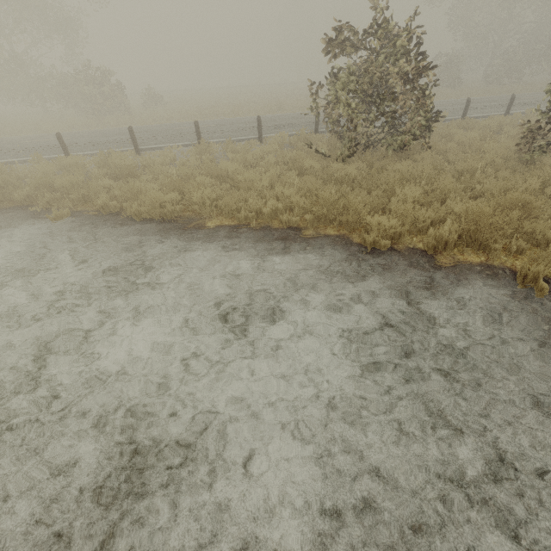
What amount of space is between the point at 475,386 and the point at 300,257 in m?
3.13

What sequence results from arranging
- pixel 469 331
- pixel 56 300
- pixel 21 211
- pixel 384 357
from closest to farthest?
1. pixel 384 357
2. pixel 469 331
3. pixel 56 300
4. pixel 21 211

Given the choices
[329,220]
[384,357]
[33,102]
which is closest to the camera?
[384,357]

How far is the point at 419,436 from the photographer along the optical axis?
2668mm

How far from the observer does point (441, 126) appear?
12.1m

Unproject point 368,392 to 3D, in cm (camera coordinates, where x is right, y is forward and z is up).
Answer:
(103, 305, -129)

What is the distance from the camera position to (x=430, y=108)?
770 centimetres

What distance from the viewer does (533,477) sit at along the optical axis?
237 centimetres

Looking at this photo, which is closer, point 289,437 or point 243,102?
point 289,437

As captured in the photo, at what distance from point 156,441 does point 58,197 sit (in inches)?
319

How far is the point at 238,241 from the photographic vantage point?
5.68 m

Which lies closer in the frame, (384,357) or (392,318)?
(384,357)

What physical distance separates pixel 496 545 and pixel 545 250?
4.57 m

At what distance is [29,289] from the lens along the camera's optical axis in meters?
4.83

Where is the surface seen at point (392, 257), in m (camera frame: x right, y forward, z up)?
(2.08, 4.92, 0.32)

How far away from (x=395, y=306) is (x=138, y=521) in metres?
3.73

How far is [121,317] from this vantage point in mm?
4180

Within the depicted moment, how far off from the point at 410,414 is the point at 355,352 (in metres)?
0.86

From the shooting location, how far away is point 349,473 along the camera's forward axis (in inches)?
96.8

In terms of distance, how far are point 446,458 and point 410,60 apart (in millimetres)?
8215

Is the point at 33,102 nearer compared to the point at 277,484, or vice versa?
the point at 277,484

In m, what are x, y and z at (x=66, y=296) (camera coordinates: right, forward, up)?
(-3.52, 4.65, -0.36)

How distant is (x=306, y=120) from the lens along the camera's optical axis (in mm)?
15125
